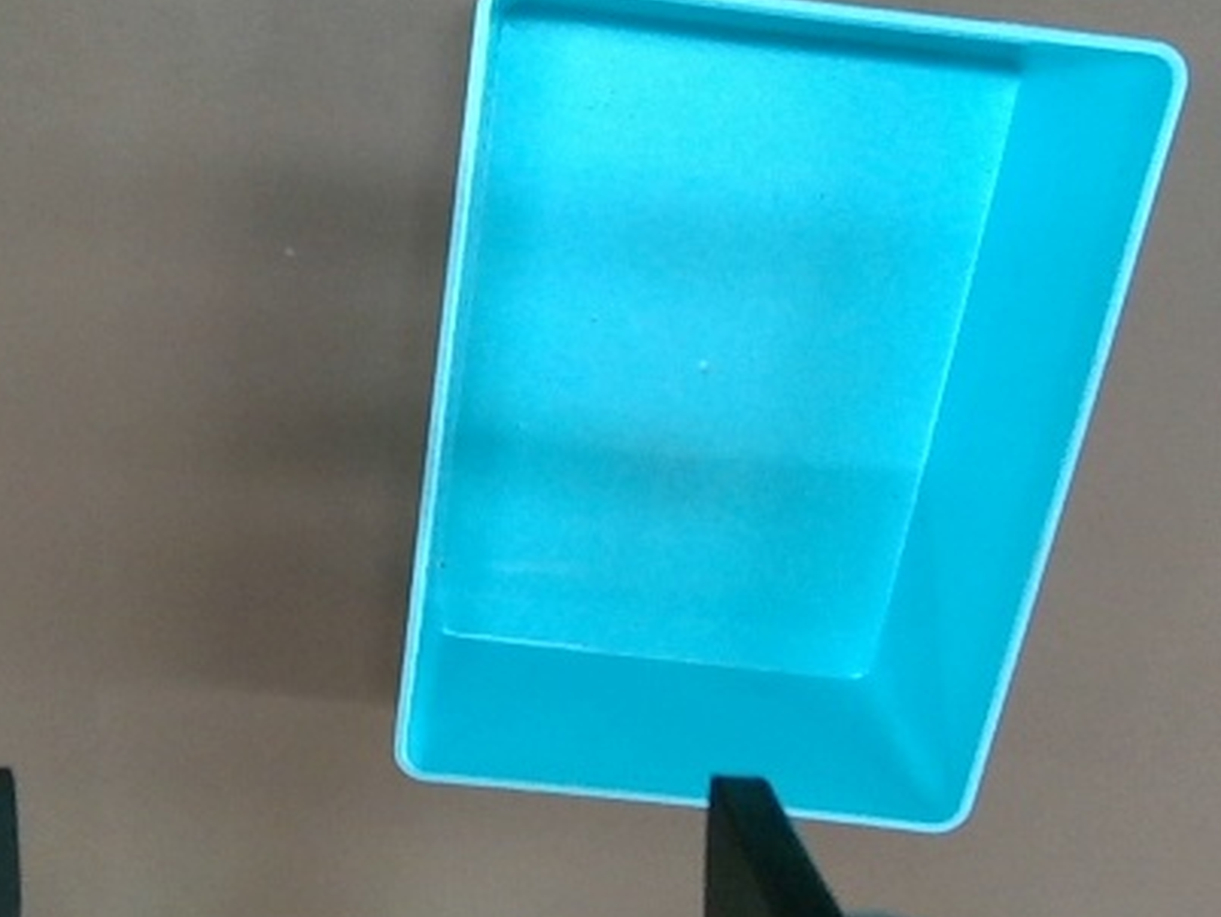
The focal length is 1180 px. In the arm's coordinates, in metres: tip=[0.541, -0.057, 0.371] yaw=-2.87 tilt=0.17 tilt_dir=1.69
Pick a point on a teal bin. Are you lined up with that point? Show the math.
Teal bin: at (1076, 402)
Spot straight below the gripper: (438, 280)
Gap right in the image: about 0.238 m
Gap up in the image: about -0.027 m
Image right, in the arm's axes = (cos(yaw), sin(yaw)) = (cos(-2.87), sin(-2.87)) = (-0.963, -0.268)
Image up, in the arm's axes = (-sin(yaw), cos(yaw)) = (0.268, -0.963)
Move = gap right * image right + gap up * image up = 0.238 * (-0.963, -0.268) + (-0.027) * (0.268, -0.963) = (-0.236, -0.038) m
Target = tip + move = (0.541, -0.057) + (-0.236, -0.038) = (0.305, -0.095) m
Distance to move = sqrt((-0.236)^2 + (-0.038)^2) = 0.239 m
Lined up (within 0.02 m)? 0.239 >= 0.02, so no
